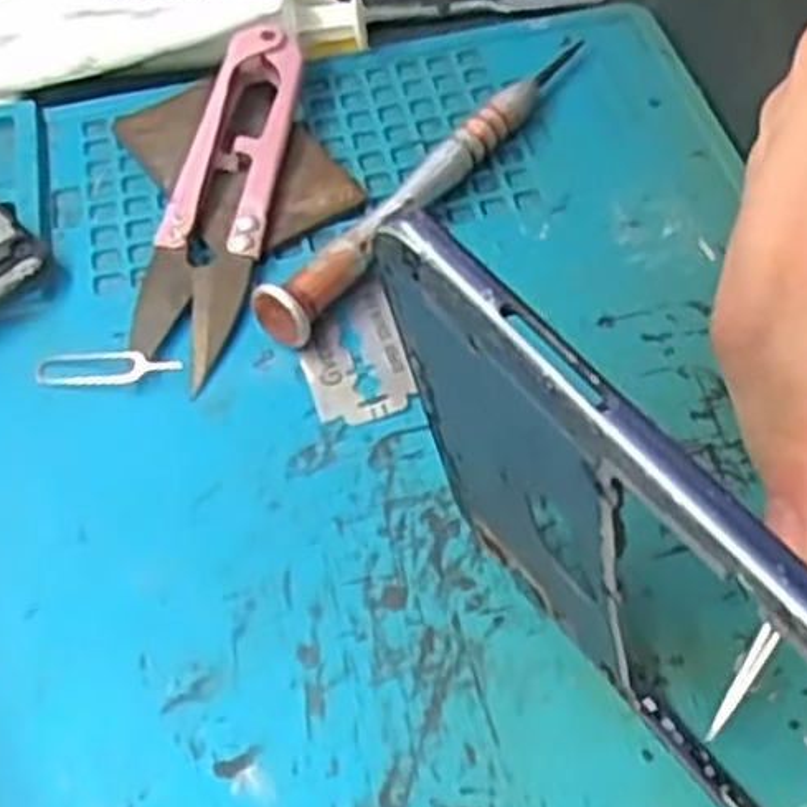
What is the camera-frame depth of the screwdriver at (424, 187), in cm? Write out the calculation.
Edges: (576, 38), (277, 341)
Real size across the view ≈ 9.7 cm
Size in the image = √((576 − 277)² + (341 − 38)²) = 426 px
Focal length ≈ 1140 px
Distance = focal length × real size ÷ size in the image = 1140 × 9.7 ÷ 426 = 26.0 cm
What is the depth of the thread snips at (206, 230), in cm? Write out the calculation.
Edges: (298, 43), (189, 388)
Real size across the view ≈ 8.1 cm
Size in the image = √((298 − 189)² + (388 − 43)²) = 362 px
Distance = focal length × real size ÷ size in the image = 1140 × 8.1 ÷ 362 = 25.5 cm
